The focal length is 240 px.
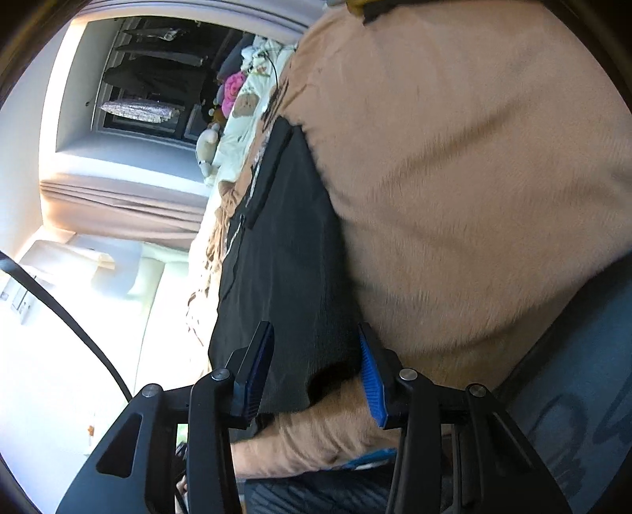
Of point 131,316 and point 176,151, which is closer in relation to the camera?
point 131,316

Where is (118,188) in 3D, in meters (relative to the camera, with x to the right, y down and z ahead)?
(-1.553, -0.648, 1.527)

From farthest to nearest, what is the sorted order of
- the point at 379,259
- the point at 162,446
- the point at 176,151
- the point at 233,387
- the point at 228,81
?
the point at 176,151, the point at 228,81, the point at 379,259, the point at 233,387, the point at 162,446

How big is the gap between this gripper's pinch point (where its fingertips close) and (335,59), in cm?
36.8

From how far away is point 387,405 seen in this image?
2.50 inches

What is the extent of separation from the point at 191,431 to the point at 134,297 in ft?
6.65

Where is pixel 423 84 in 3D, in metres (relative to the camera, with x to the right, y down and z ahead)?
(0.083, -0.134, 0.132)

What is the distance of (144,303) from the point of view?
5.252 feet

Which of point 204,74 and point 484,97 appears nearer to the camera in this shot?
point 484,97

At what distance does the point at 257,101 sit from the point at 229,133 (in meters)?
0.31

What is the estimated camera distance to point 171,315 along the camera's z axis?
1638mm

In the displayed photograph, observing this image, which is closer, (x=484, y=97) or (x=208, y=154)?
(x=484, y=97)

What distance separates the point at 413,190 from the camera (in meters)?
0.13

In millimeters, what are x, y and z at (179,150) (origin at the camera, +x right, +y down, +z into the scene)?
(-1322, -1187, 2097)

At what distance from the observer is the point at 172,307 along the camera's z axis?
1696mm

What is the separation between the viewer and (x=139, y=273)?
175.1cm

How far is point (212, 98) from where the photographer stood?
1.69m

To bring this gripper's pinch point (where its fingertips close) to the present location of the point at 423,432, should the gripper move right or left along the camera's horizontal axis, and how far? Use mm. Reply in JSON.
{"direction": "right", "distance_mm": 28}

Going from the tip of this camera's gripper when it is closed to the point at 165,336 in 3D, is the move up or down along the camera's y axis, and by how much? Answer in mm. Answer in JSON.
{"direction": "down", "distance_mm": 438}

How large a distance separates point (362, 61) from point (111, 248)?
8.010 feet

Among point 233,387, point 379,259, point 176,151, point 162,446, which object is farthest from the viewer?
point 176,151

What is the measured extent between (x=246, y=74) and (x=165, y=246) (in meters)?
1.56

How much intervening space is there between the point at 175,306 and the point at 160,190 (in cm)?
92.7

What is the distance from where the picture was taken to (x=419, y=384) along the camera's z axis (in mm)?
67

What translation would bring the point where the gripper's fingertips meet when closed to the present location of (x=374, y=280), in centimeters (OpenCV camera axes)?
(3.9, -2.9, 2.2)

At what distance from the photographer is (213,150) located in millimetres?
1603

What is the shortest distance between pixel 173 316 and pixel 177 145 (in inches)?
70.38
